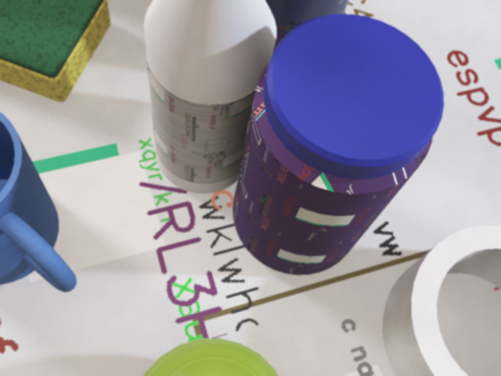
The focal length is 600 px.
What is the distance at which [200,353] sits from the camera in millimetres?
268

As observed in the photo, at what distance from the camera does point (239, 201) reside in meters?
0.319

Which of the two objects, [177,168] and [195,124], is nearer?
[195,124]

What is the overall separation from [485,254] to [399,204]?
6.5 cm

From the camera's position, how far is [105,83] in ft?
1.279

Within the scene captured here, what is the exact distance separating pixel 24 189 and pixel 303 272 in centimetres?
15.6

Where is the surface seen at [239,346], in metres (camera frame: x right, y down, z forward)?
(-0.005, 0.074, 0.279)

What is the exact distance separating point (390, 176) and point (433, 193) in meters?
0.157

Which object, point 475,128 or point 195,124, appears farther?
point 475,128

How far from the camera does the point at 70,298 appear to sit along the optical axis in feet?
1.088

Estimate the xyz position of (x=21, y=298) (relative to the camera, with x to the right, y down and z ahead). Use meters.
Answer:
(-0.126, 0.061, 0.329)

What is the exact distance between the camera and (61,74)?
0.359 meters

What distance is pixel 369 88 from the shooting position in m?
0.233

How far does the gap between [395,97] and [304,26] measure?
47 mm

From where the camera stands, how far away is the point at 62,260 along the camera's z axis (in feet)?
0.898

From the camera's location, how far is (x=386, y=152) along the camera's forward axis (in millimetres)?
223

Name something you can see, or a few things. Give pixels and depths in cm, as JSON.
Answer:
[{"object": "mug", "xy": [32, 209], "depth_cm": 29.2}]

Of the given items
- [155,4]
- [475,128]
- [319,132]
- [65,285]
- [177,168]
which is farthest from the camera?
[475,128]
